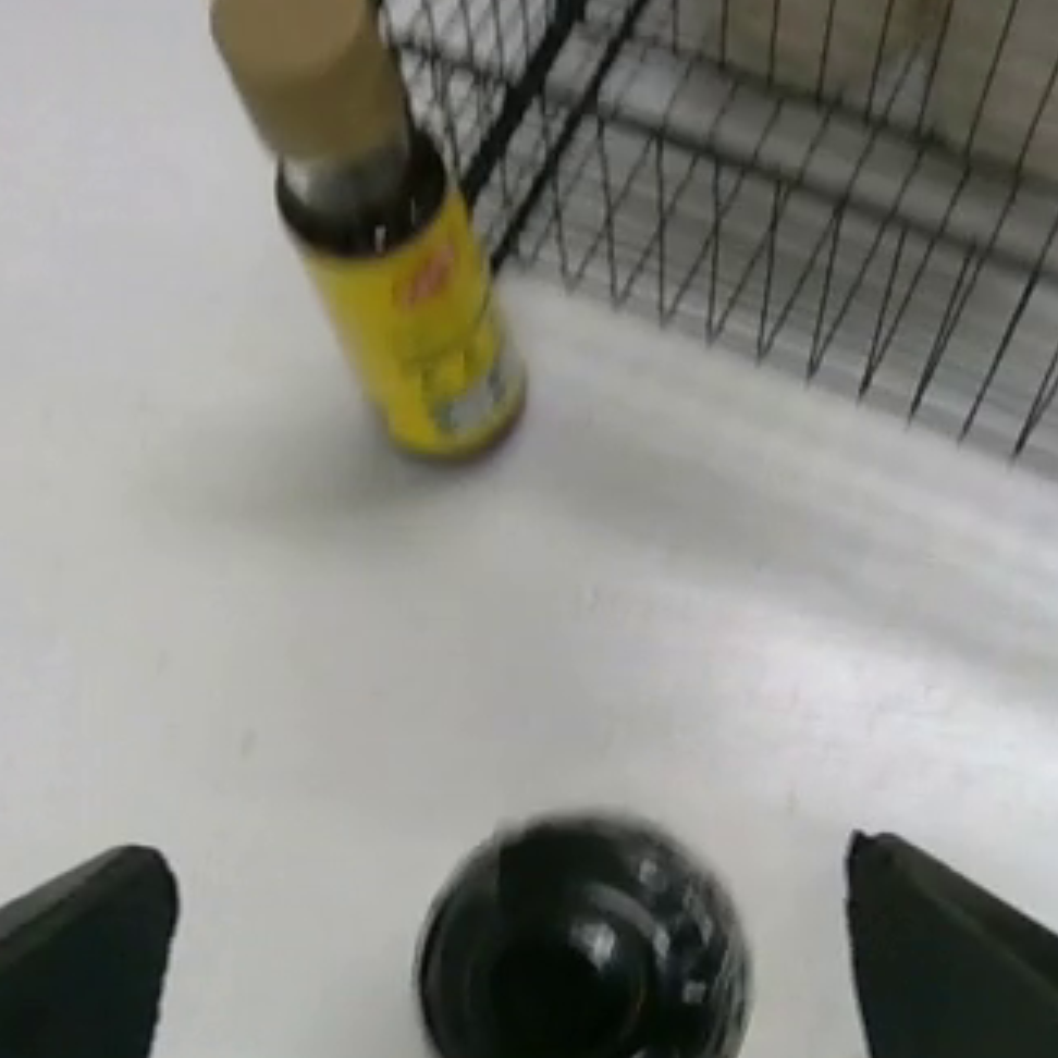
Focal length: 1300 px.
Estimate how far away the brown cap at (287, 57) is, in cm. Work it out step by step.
Real span: about 2.6 cm
Endpoints: (233, 79), (376, 24)
Apparent span = sqrt((376 - 233)^2 + (79 - 24)^2) = 153 px
Depth = focal length * real span / apparent span = 1300 * 2.6 / 153 = 22.1 cm
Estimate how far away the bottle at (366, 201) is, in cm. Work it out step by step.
Real span: about 3.5 cm
Endpoints: (291, 237), (445, 166)
Apparent span = sqrt((445 - 291)^2 + (237 - 166)^2) = 170 px
Depth = focal length * real span / apparent span = 1300 * 3.5 / 170 = 26.8 cm
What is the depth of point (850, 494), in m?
0.34
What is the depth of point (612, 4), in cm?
38.4
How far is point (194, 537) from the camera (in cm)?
36.0
